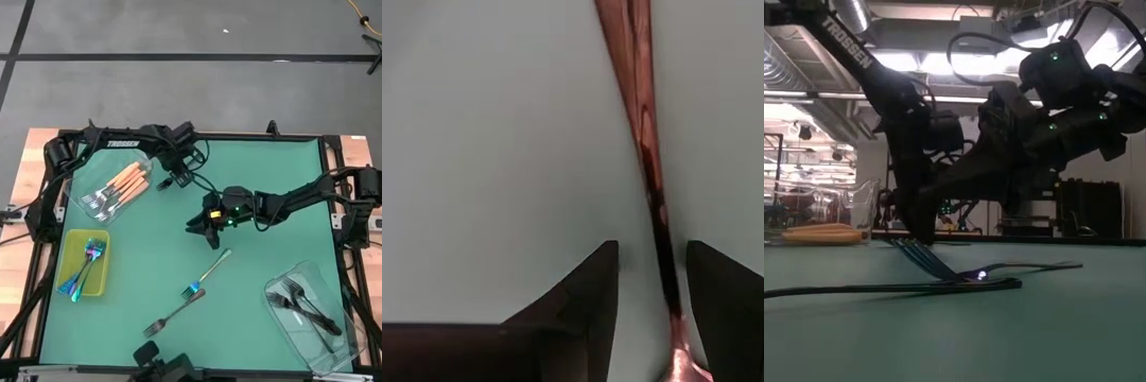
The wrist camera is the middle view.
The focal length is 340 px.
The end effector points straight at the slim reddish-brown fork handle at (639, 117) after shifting 4 mm left and 42 mm up.
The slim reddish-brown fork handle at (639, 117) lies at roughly 99 mm from the camera.
